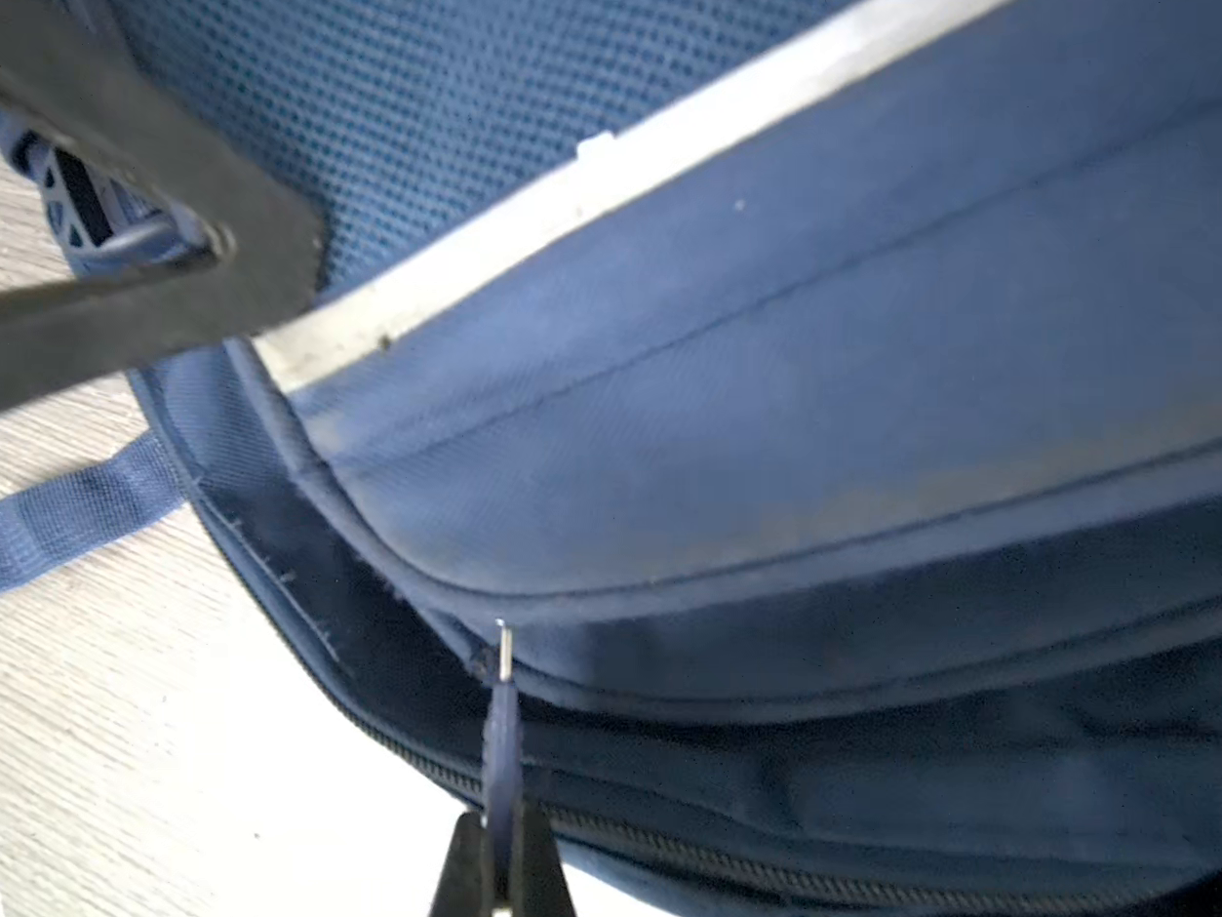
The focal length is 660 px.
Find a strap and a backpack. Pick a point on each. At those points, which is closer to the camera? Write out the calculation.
Strap: at (97, 504), depth ≈ 20.3 cm
Backpack: at (896, 358), depth ≈ 7.5 cm
Comparison: 7.5 < 20.3
Closer: backpack
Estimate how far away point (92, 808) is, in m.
0.207
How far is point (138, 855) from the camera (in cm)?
20.3
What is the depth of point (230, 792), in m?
0.194
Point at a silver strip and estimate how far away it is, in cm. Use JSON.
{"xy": [480, 240], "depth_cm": 8.4}
